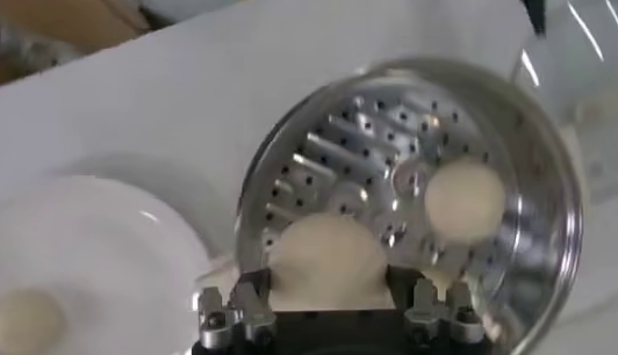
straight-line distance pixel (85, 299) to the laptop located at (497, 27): Can't see any laptop
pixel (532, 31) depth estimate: 522 mm
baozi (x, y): (330, 253)
